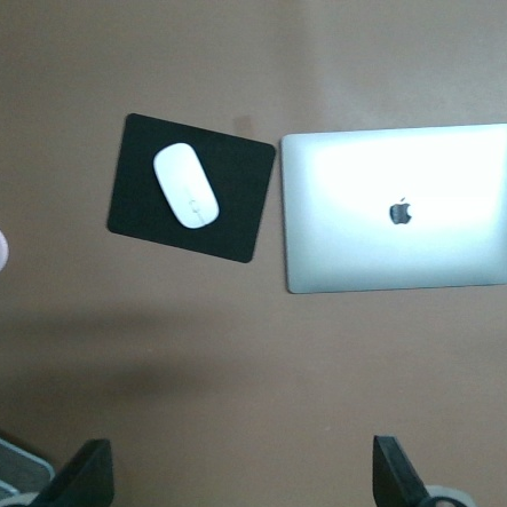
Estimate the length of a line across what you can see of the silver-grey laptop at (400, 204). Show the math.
True span ≈ 20.8 cm
Edges: (397, 129), (404, 287)
Span in the image = √((404 − 397)² + (287 − 129)²) = 158 px
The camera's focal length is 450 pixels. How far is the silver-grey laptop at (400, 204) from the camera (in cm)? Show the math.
Distance from the camera = focal length × true span ÷ span in the image = 450 × 20.8 ÷ 158 = 59.2 cm
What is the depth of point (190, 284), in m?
0.616
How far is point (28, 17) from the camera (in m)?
0.574
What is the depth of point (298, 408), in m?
0.635
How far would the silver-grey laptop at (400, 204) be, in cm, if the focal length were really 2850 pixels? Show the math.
Distance from the camera = focal length × true span ÷ span in the image = 2850 × 20.8 ÷ 158 = 375.2 cm
